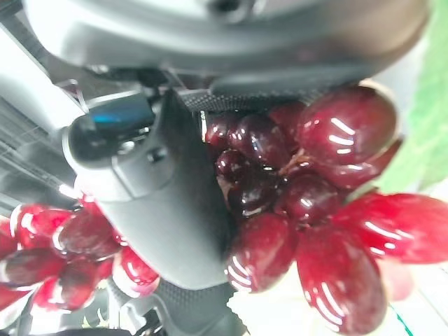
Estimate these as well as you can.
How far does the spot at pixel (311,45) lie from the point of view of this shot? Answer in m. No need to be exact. 0.05 m
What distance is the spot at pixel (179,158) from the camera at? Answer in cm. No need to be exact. 5 cm
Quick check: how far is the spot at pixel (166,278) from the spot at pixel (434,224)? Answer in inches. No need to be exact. 3 in
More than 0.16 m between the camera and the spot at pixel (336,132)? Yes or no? No
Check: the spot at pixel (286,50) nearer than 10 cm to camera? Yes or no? Yes
